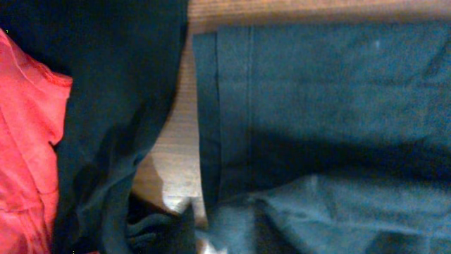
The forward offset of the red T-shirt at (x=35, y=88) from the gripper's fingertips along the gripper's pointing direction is 3.7 inches.
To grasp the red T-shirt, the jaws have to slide left.
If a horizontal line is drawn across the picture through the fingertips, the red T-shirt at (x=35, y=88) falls above it.
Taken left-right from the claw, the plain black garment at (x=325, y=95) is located 2.8 inches to the right.
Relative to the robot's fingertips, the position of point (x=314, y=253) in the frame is lower.
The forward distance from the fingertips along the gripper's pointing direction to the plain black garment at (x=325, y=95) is 3.3 inches.
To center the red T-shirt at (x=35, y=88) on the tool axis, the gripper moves 5.6 inches to the left and 0.9 inches up.
